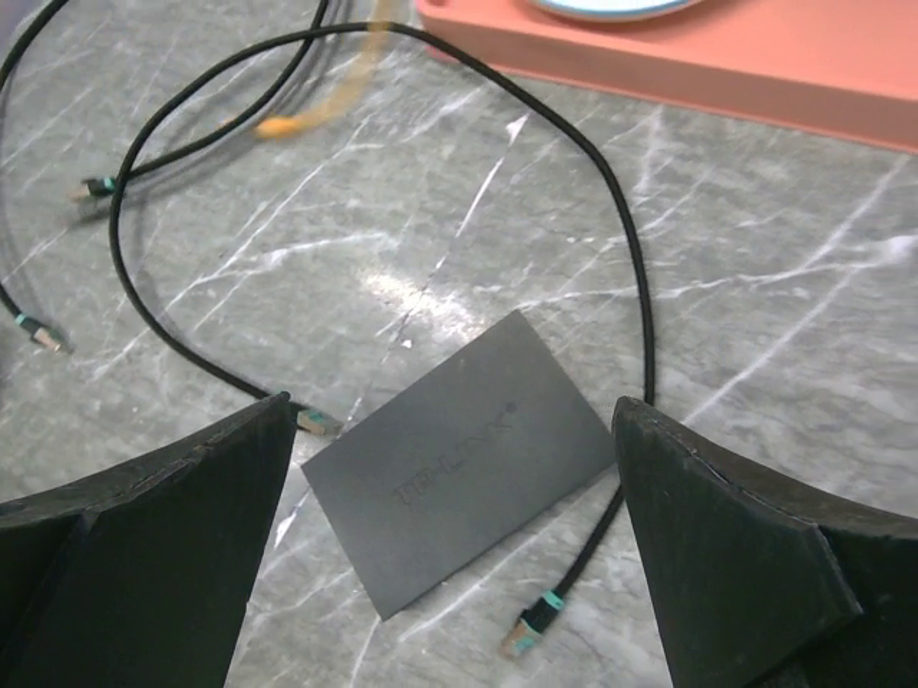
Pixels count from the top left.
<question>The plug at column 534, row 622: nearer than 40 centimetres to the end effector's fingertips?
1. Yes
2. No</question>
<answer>1. Yes</answer>
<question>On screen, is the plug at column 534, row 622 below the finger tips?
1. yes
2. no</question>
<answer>1. yes</answer>
